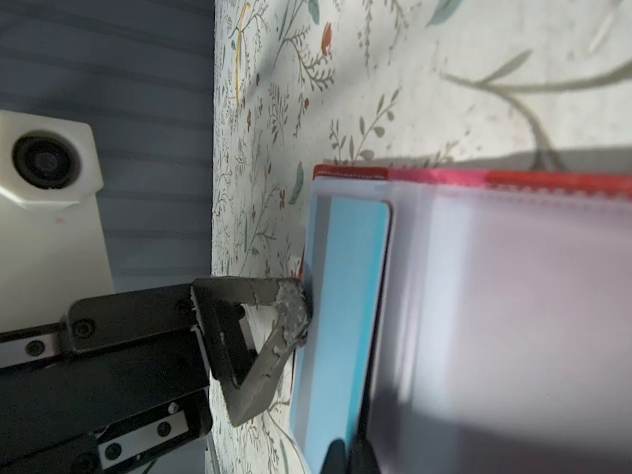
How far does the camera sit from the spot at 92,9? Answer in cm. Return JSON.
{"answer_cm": 58.5}

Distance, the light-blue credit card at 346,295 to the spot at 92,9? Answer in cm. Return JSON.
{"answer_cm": 66.1}

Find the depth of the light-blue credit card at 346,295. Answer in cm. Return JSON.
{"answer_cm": 11.6}

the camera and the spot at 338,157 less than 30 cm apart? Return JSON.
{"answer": true}

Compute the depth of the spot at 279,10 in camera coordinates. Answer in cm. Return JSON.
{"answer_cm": 23.7}

